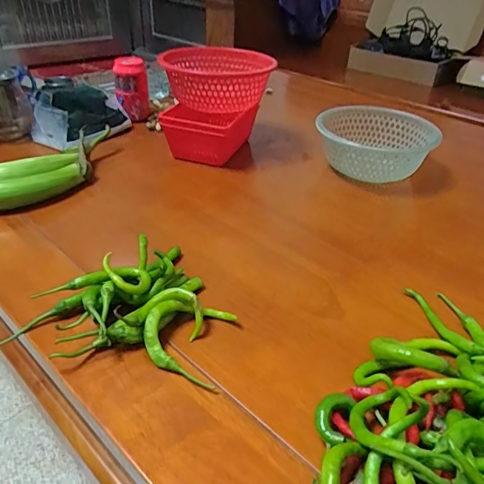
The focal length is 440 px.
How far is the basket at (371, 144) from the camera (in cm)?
68.7
